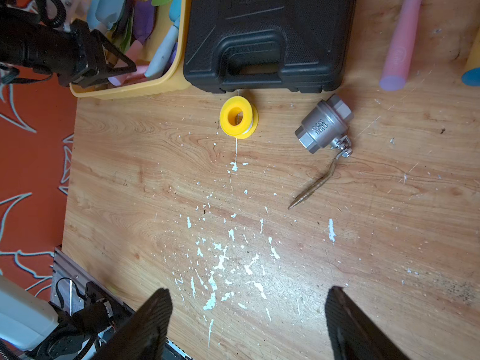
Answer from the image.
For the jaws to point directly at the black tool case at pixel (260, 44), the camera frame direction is up.
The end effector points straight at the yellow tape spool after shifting 2.0cm left and 4.1cm up.
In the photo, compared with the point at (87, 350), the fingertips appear higher.
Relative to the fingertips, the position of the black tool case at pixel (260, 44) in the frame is higher.
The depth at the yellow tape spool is 32.4cm.
